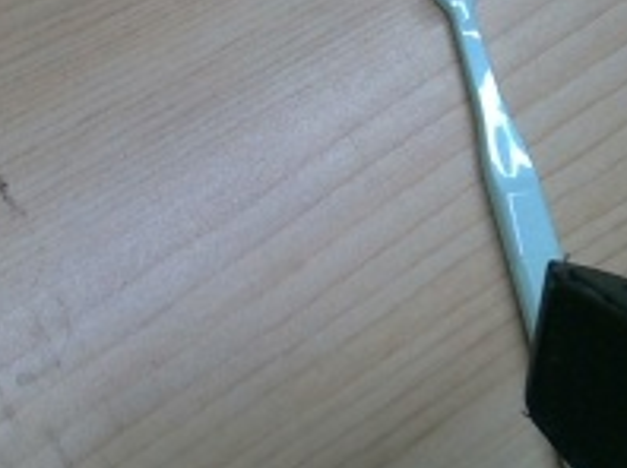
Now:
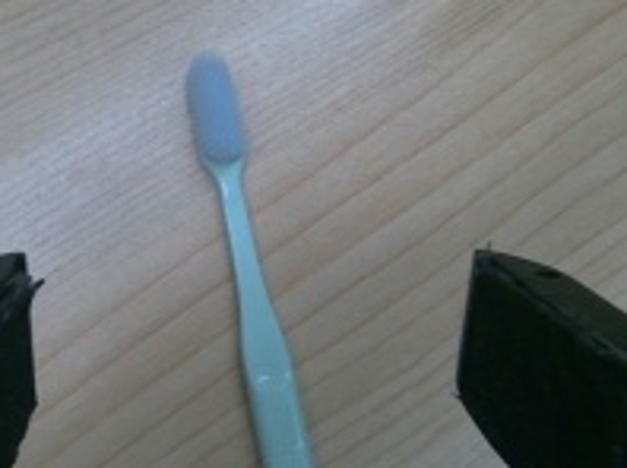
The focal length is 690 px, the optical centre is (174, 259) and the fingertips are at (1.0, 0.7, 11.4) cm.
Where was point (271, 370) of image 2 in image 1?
[516, 182]
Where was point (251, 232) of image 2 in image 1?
[487, 57]
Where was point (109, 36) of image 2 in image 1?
out of view
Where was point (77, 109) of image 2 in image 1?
out of view
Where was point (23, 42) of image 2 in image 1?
out of view
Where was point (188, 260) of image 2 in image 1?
[426, 83]
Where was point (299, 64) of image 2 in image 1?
out of view
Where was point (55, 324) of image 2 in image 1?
[291, 143]
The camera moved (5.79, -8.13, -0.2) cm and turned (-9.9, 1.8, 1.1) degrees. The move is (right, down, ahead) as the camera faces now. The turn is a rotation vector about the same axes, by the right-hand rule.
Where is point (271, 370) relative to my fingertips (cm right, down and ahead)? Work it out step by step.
In image 1: (516, 182)
Lens distortion: small
Corrected for the turn = (516, 182) rotated by (9.9, -1.8, -1.1) degrees = (498, 53)
Parallax in y = 53 - 370 = -317 px
Pixels from centre = 53 - 259 = -206 px
Depth = (focal length * move down - pixels from centre * move ahead) / parallax = (690 * (-8.13) - (-206) * (-0.2)) / (-317) = (-5609.7 - 41.2) / (-317) = -5650.9 / (-317) = 17.8 cm
Right of the camera = (x - centre x) * depth / focal length = (271 - 174) * 17.8 / 690 = 2.5 cm
Down from the camera = (y - centre y) * depth / focal length = (370 - 259) * 17.8 / 690 = 2.9 cm
Offset = (right, down, depth) - fingertips = (2.5, 2.9, 17.8) - (1.0, 0.7, 11.4) = (1.5, 2.2, 6.4) cm
Is that point where the fingertips would close? no
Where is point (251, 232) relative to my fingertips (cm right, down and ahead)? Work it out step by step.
In image 1: (487, 57)
Lens distortion: small
Corrected for the turn = (487, 57) rotated by (9.9, -1.8, -1.1) degrees = (477, -83)
Parallax in y = -83 - 232 = -315 px
Pixels from centre = -83 - 259 = -342 px
Depth = (focal length * move down - pixels from centre * move ahead) / parallax = (690 * (-8.13) - (-342) * (-0.2)) / (-315) = (-5609.7 - 68.4) / (-315) = -5678.1 / (-315) = 18.0 cm
Right of the camera = (x - centre x) * depth / focal length = (251 - 174) * 18.0 / 690 = 2.0 cm
Down from the camera = (y - centre y) * depth / focal length = (232 - 259) * 18.0 / 690 = -0.7 cm
Offset = (right, down, depth) - fingertips = (2.0, -0.7, 18.0) - (1.0, 0.7, 11.4) = (1.0, -1.4, 6.6) cm
Is that point where the fingertips would close? no
